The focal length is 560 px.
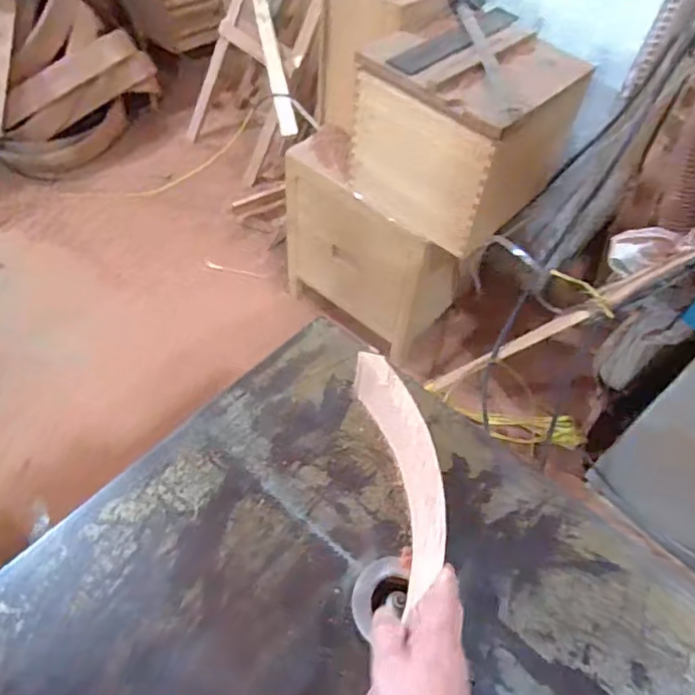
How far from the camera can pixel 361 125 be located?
3.956 ft

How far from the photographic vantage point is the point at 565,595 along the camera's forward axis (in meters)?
0.58

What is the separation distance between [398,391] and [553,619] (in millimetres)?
285

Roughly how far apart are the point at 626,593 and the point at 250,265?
1.57 metres

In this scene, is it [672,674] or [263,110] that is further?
[263,110]

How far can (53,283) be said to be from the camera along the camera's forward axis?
186.8cm

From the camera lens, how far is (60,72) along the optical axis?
203.3 cm

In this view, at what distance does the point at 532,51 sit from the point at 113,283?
1.42 metres

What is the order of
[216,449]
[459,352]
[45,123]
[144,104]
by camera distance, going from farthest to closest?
[144,104], [45,123], [459,352], [216,449]

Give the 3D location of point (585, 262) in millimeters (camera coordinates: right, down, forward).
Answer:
(819, -291, 1934)

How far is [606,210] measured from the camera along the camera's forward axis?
1.84 metres

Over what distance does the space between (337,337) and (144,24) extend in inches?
92.18

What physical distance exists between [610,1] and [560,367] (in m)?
0.81

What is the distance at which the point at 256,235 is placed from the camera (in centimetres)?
198.3

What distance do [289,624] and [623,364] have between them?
3.559 ft

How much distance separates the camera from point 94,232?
6.514 feet

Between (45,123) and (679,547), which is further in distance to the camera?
(45,123)

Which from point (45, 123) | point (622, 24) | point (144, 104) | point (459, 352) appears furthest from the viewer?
point (144, 104)

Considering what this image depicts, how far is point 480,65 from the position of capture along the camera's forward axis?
1.08 m

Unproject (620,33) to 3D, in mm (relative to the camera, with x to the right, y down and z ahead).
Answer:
(586, -672, 1225)

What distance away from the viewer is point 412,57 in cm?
109.3

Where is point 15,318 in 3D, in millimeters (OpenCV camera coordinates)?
(-1026, -86, 1784)

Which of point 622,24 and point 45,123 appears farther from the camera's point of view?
point 45,123
